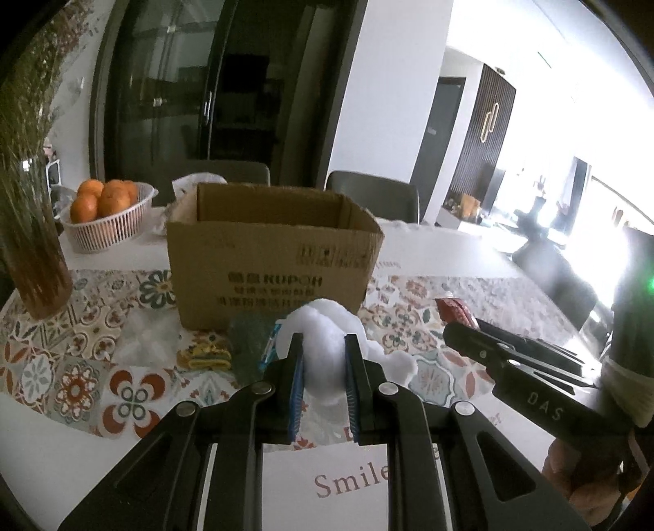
- measured depth of the point at (410, 114): 1.29 m
- spatial distance the point at (450, 112) to the point at (257, 273): 3.29 m
- depth reading for the point at (257, 273): 0.26 m
